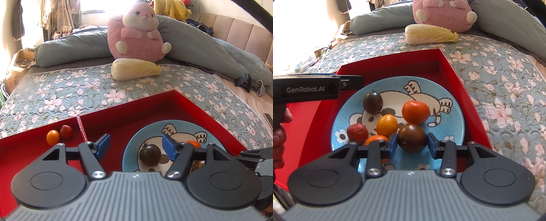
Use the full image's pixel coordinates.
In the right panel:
1. Does the width of the dark brown tomato @ (412, 138) exceed 3 in? True or false?
false
2. Which sits closer to the camera, the dark brown tomato @ (412, 138) or the red tray @ (465, 95), in this frame?
the dark brown tomato
